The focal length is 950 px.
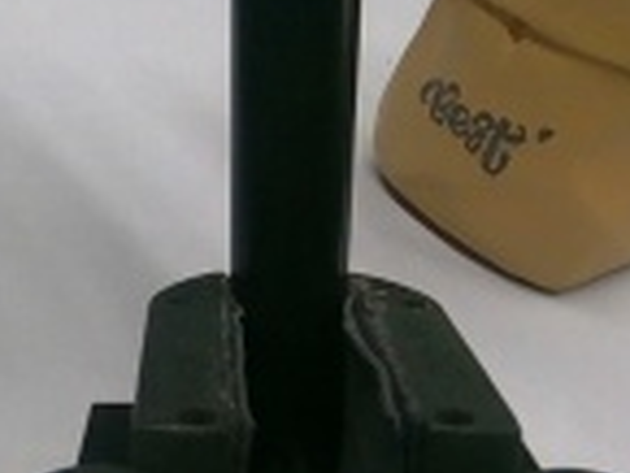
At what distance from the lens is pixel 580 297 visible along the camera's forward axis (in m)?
0.245

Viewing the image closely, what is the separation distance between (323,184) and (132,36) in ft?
0.811

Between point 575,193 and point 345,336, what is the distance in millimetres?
146

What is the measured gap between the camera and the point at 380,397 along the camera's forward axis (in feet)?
0.263

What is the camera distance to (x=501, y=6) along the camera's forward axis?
0.223 metres

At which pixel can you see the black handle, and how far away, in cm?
[293, 188], 8.3 cm

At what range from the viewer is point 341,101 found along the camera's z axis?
83 mm

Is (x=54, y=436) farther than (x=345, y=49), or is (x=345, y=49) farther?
(x=54, y=436)

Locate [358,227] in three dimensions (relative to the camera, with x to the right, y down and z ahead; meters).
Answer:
(0.011, -0.002, 0.249)

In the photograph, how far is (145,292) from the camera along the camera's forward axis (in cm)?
20.6

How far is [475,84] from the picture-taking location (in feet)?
0.757

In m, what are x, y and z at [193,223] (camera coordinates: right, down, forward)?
(-0.030, -0.003, 0.232)

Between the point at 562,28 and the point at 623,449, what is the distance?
3.54 inches

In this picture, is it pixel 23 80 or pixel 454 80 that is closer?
pixel 454 80

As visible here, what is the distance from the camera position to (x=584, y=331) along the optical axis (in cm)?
23.2

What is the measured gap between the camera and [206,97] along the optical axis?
29.0 cm

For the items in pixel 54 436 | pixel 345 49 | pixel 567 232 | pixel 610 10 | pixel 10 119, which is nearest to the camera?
pixel 345 49

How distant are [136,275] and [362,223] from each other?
0.067m
